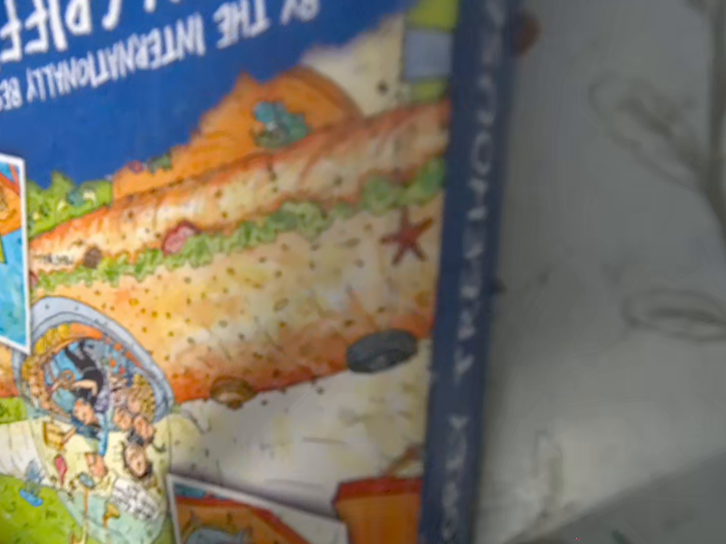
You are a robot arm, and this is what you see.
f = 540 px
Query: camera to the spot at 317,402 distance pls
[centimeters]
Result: Its depth is about 7.3 centimeters.
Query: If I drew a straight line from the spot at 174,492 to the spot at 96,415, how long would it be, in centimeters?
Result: About 2.2 centimeters apart.
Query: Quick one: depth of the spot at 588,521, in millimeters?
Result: Close to 84 millimeters.
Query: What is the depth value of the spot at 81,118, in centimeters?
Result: Close to 8.7 centimeters.
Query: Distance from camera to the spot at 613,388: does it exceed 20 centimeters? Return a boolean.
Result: false
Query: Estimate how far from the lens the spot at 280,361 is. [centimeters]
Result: 7.5 centimeters or so.
